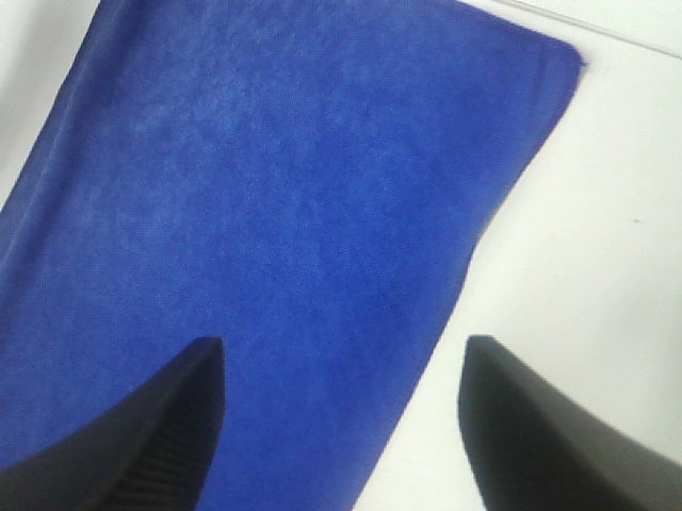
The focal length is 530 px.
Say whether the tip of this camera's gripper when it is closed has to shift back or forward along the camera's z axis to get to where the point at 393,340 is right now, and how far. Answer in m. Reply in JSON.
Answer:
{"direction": "forward", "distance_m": 0.186}

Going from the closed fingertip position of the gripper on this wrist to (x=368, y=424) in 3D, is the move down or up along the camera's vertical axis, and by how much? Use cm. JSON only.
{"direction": "down", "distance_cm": 7.6}

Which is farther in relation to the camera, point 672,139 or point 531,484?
point 672,139

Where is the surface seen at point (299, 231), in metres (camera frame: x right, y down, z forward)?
(-0.025, -0.004, 0.326)

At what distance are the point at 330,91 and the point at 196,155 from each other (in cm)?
9.8

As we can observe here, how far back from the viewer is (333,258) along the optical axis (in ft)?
1.05

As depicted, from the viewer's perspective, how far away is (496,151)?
0.30 meters

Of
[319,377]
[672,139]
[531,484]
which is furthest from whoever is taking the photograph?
[319,377]

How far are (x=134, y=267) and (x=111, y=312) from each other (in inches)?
1.35

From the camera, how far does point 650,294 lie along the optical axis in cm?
27.3

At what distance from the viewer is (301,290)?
12.75 inches

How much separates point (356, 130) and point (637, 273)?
0.559 feet

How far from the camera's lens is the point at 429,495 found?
11.64 inches

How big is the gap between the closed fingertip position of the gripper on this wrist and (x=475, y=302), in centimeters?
19.3

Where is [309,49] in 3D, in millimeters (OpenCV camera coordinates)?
(-20, -116, 331)

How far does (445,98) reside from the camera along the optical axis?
305 millimetres

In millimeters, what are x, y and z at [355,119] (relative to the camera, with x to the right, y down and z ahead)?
(8, -71, 320)

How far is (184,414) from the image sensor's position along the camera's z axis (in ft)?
0.31

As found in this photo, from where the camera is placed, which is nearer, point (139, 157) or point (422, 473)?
point (422, 473)

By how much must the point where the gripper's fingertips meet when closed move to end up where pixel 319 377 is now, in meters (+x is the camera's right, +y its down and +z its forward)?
(-0.013, 0.052, 0.196)

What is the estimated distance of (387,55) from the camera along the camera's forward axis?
31.6 cm

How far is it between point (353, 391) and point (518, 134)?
0.565 ft

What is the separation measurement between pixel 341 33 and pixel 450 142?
0.10 meters

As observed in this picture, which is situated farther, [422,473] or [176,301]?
[176,301]

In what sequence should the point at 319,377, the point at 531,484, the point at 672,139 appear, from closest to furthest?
the point at 531,484
the point at 672,139
the point at 319,377

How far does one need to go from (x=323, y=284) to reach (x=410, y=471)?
0.12 m

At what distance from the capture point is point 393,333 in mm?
306
